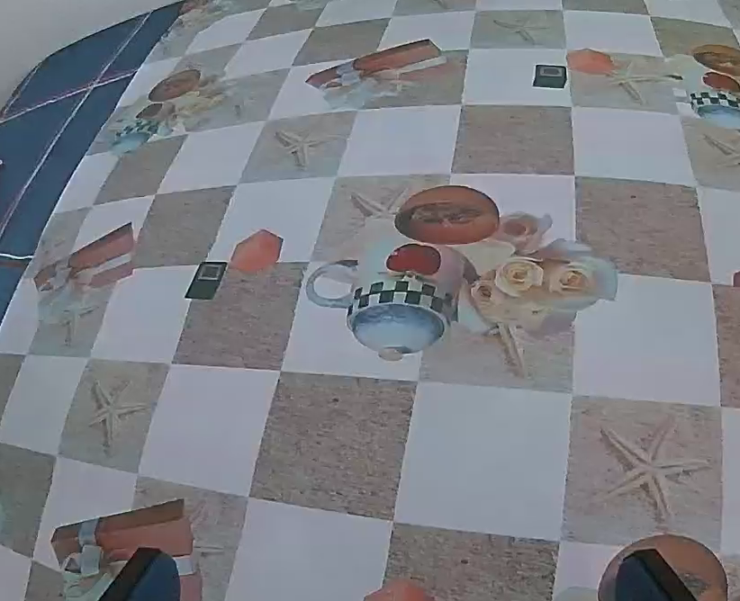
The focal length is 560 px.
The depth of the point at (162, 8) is 566 millimetres.
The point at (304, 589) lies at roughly 200 millimetres from the camera.
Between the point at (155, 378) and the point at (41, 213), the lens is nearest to the point at (155, 378).
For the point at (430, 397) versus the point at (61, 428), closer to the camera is the point at (430, 397).
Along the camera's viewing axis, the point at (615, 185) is 266 millimetres out.
